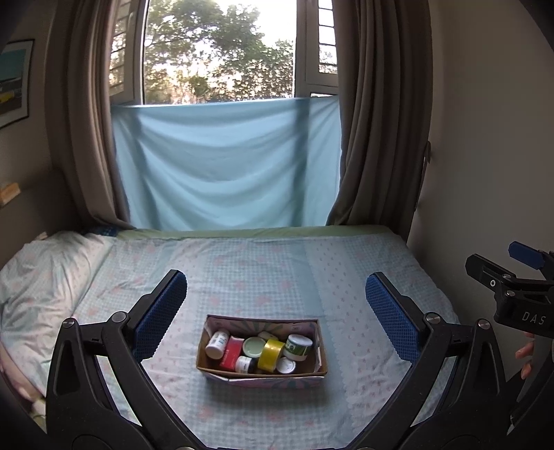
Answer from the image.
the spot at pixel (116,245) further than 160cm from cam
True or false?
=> False
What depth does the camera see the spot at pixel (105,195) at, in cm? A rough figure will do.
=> It's roughly 84cm from the lens.
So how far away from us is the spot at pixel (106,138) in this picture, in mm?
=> Approximately 795mm.
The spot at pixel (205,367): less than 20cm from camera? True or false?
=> False
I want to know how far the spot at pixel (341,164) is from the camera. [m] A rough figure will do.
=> The spot at pixel (341,164) sits about 1.00m away.
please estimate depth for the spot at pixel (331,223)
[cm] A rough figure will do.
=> The depth is 116cm.
